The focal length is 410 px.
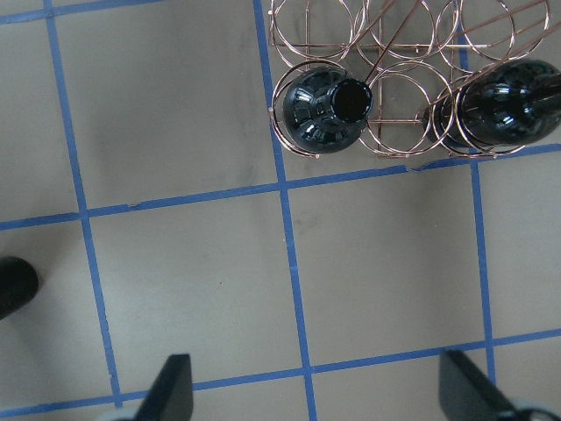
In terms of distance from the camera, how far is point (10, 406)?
52.2 cm

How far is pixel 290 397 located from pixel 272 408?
2.8 cm

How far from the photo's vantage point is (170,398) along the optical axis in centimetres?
11.9

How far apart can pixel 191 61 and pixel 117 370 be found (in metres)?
0.396

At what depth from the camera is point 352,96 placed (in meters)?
0.255

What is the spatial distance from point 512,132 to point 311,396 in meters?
0.394

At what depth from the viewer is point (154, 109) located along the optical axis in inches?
19.23

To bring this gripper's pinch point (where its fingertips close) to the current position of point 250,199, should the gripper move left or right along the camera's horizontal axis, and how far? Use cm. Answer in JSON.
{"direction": "left", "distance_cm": 5.1}

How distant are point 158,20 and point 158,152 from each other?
6.02 inches

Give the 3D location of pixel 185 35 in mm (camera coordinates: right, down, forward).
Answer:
(-114, -206, 480)

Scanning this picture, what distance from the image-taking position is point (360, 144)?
498mm

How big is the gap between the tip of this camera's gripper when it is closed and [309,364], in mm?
393

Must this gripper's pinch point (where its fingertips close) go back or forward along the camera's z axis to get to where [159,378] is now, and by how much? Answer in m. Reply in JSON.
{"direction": "back", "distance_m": 0.034}

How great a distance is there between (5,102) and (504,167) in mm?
611

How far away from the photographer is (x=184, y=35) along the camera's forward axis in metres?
0.480

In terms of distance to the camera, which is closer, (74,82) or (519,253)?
(74,82)

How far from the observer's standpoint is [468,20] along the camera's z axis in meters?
0.487

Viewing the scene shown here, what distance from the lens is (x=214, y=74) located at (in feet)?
1.593

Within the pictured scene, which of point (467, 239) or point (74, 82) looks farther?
point (467, 239)

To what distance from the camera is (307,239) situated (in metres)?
0.509

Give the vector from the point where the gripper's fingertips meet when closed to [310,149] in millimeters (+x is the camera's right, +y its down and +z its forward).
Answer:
(13, -111, 193)

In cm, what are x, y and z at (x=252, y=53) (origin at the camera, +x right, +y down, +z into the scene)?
(-3.6, -18.6, 48.4)

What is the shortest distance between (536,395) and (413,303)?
0.701 feet

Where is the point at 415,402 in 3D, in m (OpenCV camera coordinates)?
(0.176, 0.252, 0.535)
